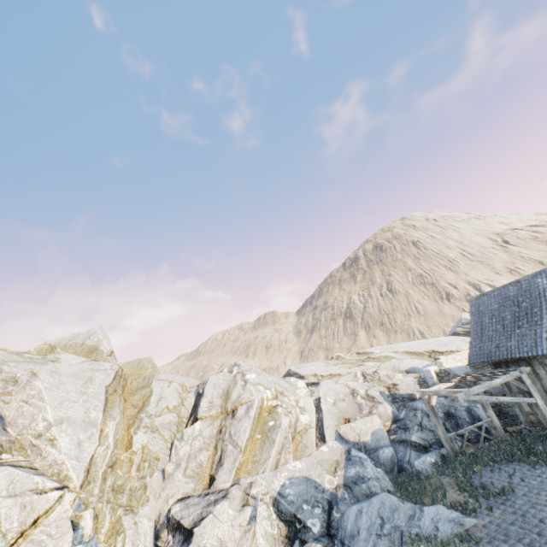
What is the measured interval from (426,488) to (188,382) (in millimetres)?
14829

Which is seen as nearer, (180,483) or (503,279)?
(180,483)

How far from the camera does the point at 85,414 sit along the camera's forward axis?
43.0 feet

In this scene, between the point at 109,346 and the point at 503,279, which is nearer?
the point at 109,346

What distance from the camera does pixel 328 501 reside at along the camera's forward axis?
10305 millimetres

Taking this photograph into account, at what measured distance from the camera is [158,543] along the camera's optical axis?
1045cm

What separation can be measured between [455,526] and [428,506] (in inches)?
64.9

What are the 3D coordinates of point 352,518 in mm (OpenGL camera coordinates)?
(2685, -8317, -9289)

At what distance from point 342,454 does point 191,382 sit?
37.9 feet

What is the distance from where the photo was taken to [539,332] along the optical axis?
451 inches

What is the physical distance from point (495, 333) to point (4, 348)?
86.1ft

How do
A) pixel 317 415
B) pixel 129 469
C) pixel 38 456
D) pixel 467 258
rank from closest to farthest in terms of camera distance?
pixel 38 456 → pixel 129 469 → pixel 317 415 → pixel 467 258

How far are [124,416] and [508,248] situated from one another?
8566cm

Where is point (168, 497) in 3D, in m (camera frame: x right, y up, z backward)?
(-4.49, -9.62, -11.73)

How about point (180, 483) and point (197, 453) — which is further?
point (197, 453)

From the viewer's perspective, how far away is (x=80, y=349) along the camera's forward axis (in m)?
17.3

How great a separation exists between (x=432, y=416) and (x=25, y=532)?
1619 centimetres

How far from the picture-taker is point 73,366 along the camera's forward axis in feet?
49.7

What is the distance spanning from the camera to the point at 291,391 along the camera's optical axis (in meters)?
17.0

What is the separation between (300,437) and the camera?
14617 mm

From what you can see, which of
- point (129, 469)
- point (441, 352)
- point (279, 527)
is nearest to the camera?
point (279, 527)

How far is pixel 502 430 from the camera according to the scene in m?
12.8

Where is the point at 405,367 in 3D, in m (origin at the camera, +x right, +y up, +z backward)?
(11.19, -8.00, -23.17)
